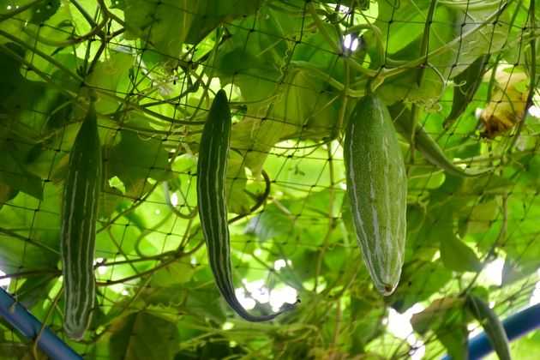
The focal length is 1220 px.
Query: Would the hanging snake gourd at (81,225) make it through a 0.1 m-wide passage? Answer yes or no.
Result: Yes
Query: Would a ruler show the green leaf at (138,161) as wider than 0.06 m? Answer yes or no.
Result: Yes
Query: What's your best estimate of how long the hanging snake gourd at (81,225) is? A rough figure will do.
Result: 0.3 m
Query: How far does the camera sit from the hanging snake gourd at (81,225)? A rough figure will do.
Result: 1.7 m
